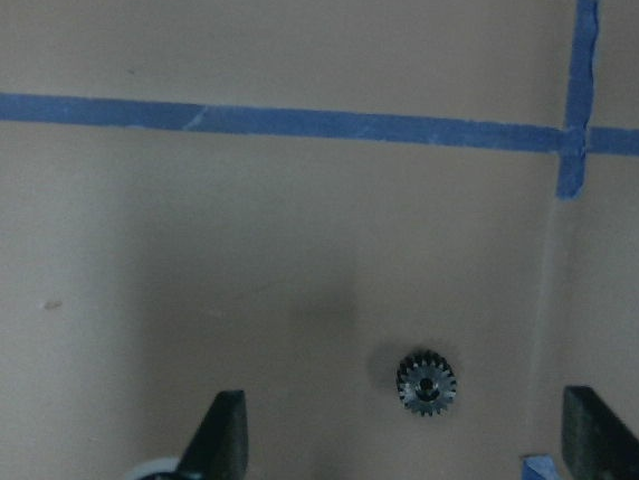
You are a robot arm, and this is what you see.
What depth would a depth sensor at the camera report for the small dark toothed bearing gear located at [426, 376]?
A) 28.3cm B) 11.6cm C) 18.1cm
C
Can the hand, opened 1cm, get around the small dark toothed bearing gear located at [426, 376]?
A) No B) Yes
A
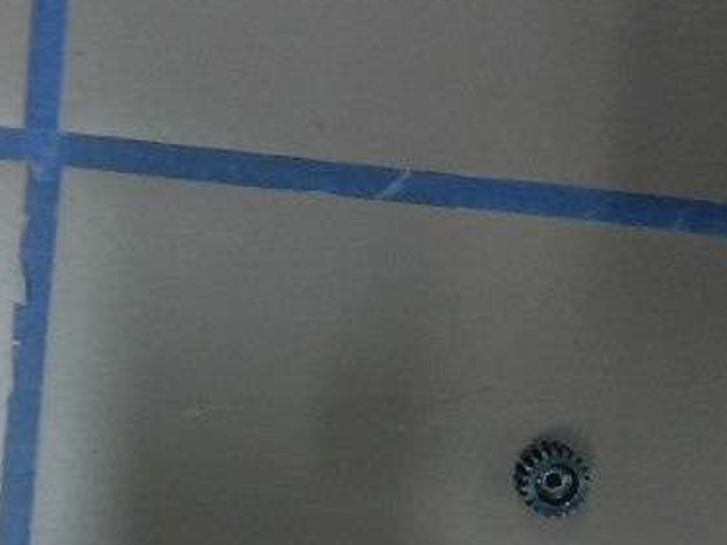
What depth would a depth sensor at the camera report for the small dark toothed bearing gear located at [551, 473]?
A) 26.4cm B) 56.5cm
A
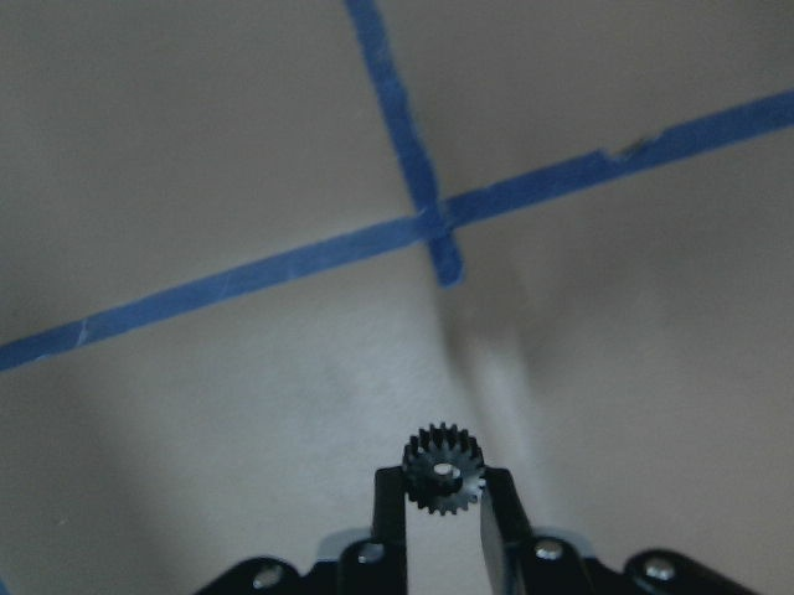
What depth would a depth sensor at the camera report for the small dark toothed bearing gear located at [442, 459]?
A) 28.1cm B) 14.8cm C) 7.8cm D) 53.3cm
B
